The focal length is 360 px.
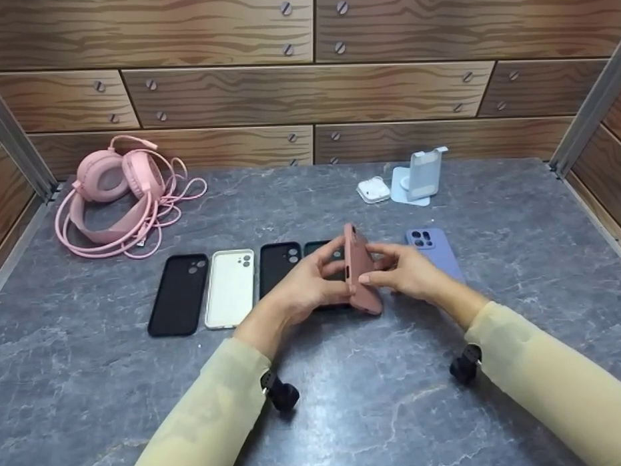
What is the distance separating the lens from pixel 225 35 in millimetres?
619

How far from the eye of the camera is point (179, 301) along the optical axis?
23.40 inches

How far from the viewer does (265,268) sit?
64.2cm

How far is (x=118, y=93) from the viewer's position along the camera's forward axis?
26.91 inches

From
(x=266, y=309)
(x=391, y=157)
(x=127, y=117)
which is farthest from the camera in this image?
(x=391, y=157)

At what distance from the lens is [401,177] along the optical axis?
0.804 metres

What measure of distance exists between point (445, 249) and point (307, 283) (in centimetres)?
29.9

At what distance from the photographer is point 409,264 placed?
0.533m

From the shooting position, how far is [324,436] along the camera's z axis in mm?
472

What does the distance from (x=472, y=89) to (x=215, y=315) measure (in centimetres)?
65.7

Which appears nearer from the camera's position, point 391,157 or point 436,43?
point 436,43

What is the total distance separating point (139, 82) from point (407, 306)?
629mm

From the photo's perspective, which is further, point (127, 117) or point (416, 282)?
point (127, 117)

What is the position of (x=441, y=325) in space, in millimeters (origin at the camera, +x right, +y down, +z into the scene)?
(205, 145, 569)

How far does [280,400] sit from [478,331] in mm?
262

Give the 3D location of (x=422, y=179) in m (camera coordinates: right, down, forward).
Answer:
(0.228, -0.108, 0.731)

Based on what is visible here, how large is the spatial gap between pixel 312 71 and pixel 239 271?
39.4 cm

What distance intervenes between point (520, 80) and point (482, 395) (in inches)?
23.57

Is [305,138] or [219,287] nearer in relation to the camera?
[219,287]

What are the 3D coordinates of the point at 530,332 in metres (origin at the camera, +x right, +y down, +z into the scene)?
(0.259, 0.117, 0.427)

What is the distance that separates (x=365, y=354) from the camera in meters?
0.543

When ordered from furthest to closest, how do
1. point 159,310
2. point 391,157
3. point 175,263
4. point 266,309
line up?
point 391,157 > point 175,263 > point 159,310 > point 266,309

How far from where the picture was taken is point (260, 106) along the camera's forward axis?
2.363 feet
